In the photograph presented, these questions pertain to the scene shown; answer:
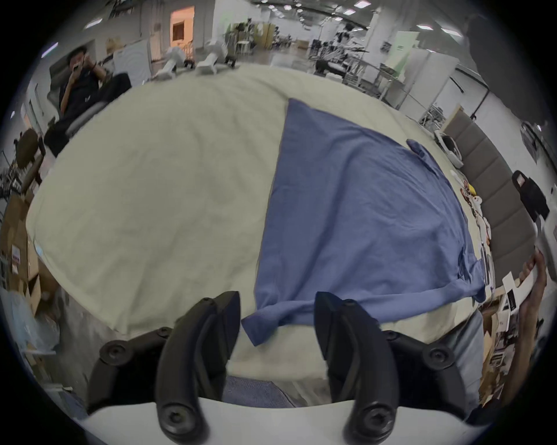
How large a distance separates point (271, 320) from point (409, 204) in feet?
1.061

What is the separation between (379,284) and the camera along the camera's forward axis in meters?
0.176

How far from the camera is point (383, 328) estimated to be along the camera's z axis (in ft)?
0.498

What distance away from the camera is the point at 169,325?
0.387ft

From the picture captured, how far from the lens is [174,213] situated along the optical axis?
0.170 metres

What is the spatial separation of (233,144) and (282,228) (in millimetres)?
161

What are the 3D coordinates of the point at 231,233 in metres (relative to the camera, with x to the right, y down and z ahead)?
(-0.050, 0.011, 0.173)

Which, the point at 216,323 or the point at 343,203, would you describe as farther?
the point at 343,203

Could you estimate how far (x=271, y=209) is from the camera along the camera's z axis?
7.64 inches

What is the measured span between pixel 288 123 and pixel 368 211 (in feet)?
0.741

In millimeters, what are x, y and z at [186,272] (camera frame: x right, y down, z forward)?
(-93, 49, 145)

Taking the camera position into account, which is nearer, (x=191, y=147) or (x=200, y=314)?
(x=200, y=314)

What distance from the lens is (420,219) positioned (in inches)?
9.85

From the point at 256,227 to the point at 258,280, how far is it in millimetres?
58

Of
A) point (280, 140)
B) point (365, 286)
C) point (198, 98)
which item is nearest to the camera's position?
point (365, 286)

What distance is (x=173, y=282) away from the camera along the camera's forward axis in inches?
5.40

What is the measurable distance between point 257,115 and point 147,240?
302 mm

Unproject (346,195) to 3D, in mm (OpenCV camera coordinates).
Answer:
(100, -41, 227)

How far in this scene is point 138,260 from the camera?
5.38 inches

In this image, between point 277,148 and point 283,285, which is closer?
point 283,285

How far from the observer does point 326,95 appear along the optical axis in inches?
18.14

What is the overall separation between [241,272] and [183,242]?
7.1 cm

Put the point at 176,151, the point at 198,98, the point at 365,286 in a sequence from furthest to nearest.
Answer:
the point at 198,98 > the point at 176,151 > the point at 365,286
